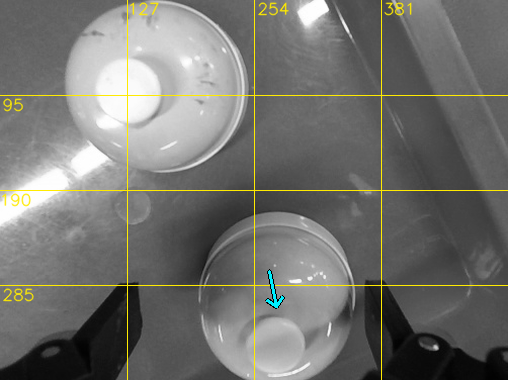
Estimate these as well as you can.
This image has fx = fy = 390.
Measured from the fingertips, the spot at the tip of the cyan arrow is 3.5 cm away.
